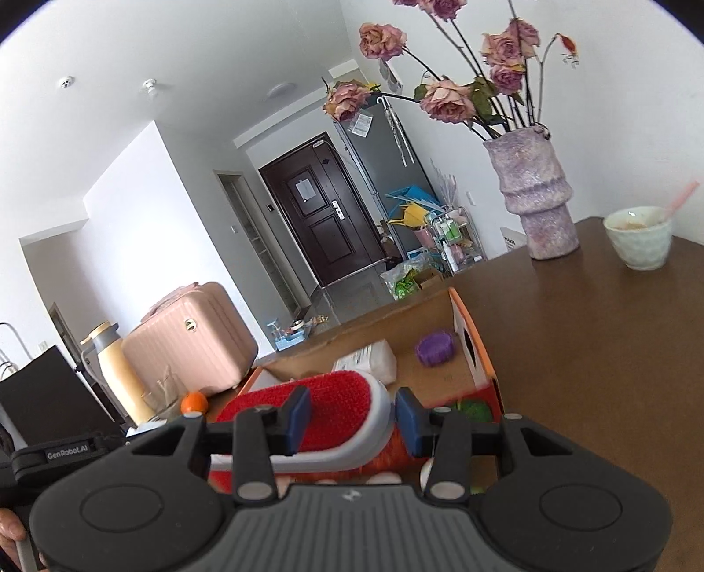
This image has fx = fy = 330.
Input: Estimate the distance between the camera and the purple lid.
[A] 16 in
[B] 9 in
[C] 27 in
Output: [A] 16 in
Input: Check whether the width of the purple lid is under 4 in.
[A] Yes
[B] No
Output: [A] Yes
